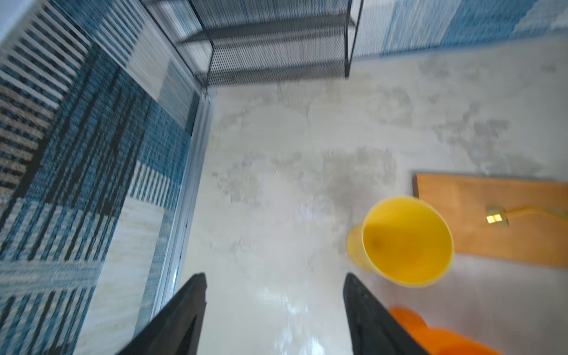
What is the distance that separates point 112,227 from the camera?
0.36 metres

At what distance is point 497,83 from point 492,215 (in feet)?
0.91

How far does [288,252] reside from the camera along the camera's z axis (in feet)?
1.25

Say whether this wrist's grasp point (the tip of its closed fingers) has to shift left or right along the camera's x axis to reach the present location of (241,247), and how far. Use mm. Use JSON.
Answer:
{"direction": "left", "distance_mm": 62}

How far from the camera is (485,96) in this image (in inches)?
15.97

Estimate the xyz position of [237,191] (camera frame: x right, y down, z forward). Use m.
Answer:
(-0.079, 0.042, 0.447)

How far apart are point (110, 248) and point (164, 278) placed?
13.4 centimetres

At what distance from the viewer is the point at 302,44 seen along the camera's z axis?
1.506 feet

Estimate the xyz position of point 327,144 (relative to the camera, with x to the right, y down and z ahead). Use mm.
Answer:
(120, -57, 442)

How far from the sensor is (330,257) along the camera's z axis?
363 millimetres

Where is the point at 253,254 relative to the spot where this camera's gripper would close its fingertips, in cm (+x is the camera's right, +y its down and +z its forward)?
(-3.8, 10.3, 29.9)

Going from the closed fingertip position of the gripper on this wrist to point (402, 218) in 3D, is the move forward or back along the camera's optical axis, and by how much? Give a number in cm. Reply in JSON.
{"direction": "forward", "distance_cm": 15.8}

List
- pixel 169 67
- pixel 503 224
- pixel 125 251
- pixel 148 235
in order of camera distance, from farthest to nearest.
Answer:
pixel 169 67 → pixel 148 235 → pixel 125 251 → pixel 503 224

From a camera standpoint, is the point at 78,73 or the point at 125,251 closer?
the point at 78,73

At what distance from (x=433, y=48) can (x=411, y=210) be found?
0.47 m

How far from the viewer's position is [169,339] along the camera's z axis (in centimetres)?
6.1

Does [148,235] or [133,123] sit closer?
[133,123]

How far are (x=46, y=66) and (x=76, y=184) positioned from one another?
0.16 meters

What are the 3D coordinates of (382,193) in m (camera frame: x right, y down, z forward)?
(0.211, 0.038, 0.383)

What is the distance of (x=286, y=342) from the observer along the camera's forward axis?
0.33 m

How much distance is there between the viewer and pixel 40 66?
0.27 meters

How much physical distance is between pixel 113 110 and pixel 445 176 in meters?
0.61

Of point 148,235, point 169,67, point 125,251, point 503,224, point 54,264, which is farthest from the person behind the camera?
point 169,67

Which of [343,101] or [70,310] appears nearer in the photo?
[70,310]

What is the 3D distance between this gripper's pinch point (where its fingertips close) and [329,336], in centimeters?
31.8

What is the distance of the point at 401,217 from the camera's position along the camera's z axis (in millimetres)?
253

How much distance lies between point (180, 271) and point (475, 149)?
62.3 cm
